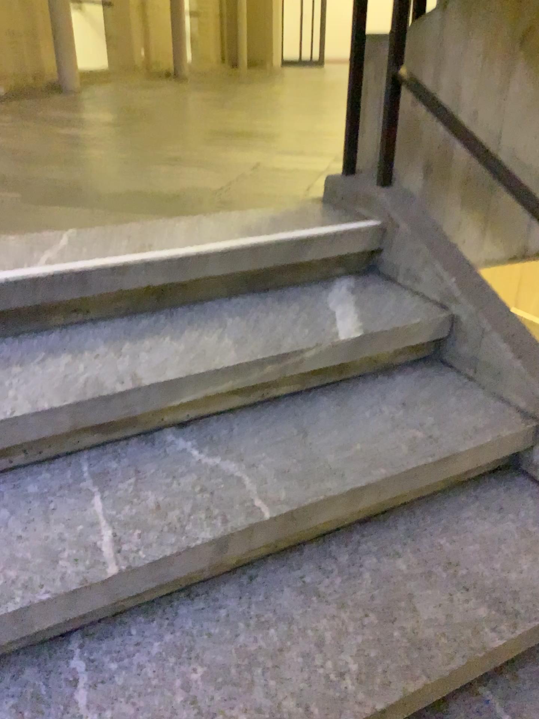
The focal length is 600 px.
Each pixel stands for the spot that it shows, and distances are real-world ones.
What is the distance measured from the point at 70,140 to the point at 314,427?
2499mm

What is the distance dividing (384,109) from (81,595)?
1.73m

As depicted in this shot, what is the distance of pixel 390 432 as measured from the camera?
1366 mm

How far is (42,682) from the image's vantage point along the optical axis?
0.99 metres

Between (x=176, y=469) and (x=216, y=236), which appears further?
(x=216, y=236)

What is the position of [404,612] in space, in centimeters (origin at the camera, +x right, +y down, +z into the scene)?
(25, 48, 111)

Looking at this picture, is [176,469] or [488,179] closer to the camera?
[176,469]

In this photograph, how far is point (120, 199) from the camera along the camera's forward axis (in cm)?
203

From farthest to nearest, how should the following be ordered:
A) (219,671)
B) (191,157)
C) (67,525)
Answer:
(191,157) → (67,525) → (219,671)

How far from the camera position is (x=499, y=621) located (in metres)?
1.11

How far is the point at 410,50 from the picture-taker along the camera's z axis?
1.85 metres

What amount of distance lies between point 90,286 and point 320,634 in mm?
927

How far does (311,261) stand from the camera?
69.8 inches

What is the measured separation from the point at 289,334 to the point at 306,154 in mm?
1624

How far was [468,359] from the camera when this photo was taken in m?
1.58

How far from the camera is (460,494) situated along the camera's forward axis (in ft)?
4.61

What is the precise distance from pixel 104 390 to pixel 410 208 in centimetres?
107

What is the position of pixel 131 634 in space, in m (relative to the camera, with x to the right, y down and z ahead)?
(-0.24, 0.51, 1.07)

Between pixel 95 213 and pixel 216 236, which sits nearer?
pixel 216 236

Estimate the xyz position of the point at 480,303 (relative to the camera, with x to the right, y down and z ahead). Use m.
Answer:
(0.54, -0.12, 1.52)

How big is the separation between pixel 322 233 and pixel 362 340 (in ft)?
1.24

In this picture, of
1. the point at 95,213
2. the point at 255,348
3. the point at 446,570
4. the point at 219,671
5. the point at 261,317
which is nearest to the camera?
the point at 219,671

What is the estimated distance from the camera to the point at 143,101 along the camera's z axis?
4734 millimetres
